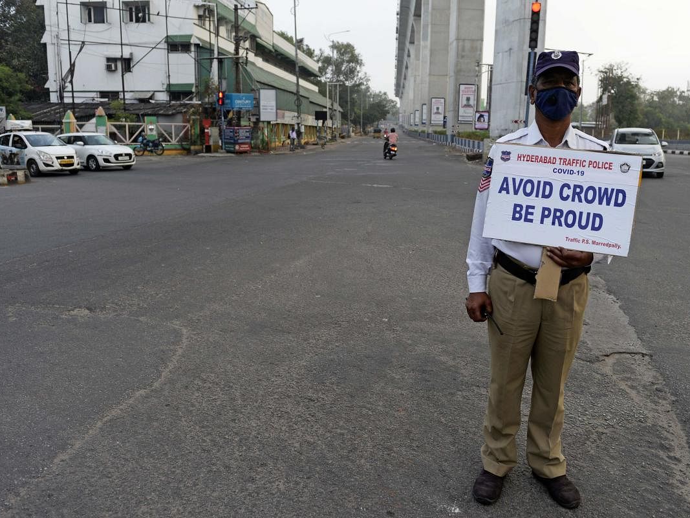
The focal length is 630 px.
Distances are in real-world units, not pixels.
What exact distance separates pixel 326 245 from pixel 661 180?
15227mm

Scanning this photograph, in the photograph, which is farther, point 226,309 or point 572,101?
point 226,309

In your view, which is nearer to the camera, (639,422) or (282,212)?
(639,422)

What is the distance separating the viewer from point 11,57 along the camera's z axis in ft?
169

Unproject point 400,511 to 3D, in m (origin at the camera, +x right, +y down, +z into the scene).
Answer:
(0.25, 1.15, 2.89)

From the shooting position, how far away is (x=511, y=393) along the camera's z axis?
3.02m

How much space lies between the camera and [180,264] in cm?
798

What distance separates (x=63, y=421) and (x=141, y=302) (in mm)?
2619

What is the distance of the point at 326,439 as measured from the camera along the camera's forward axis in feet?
11.7

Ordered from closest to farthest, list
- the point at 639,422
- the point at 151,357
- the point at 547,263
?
the point at 547,263 < the point at 639,422 < the point at 151,357

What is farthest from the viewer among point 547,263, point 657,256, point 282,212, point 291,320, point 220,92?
point 220,92

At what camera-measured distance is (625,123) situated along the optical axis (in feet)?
252

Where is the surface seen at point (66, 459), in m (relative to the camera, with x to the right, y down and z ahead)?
(-1.46, 1.05, 3.36)

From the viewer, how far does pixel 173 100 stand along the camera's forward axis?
4494 centimetres

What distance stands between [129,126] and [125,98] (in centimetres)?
634

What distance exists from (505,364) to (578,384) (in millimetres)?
1649

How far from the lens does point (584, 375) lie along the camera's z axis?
4.53m

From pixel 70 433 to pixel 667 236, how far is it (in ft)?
31.2

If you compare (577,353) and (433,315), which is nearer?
(577,353)

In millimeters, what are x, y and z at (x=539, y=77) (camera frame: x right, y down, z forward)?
(881, -824, 2854)

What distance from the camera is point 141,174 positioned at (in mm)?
23981

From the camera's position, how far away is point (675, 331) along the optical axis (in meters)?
5.54

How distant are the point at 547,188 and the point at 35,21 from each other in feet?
205
